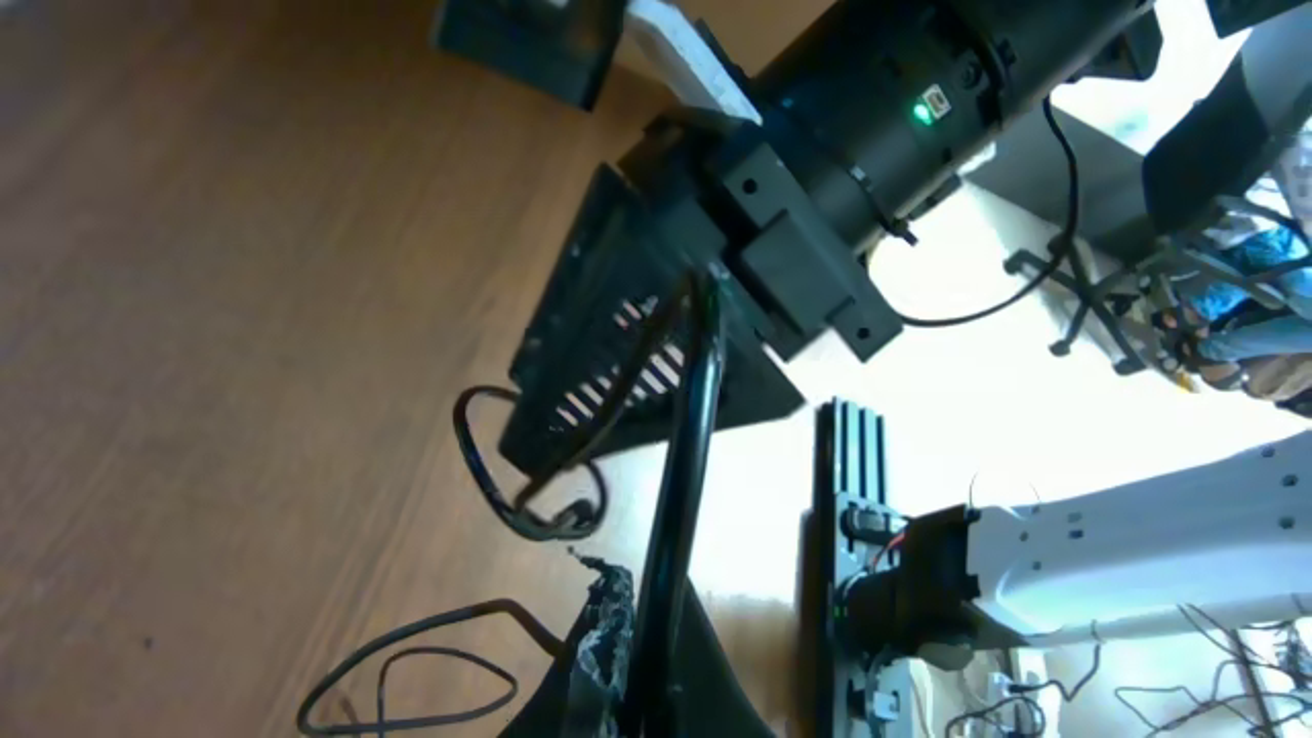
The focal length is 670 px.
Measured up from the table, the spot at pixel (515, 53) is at 0.369 metres.
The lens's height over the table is 0.468 metres.
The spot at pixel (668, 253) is 0.360 metres above the table.
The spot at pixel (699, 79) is 0.379 metres above the table.
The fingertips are 0.376 metres off the table.
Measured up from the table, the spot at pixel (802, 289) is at 0.368 metres.
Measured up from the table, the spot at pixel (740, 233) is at 0.367 metres.
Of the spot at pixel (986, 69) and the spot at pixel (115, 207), the spot at pixel (986, 69) is higher.
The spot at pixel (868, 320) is 0.369 metres above the table.
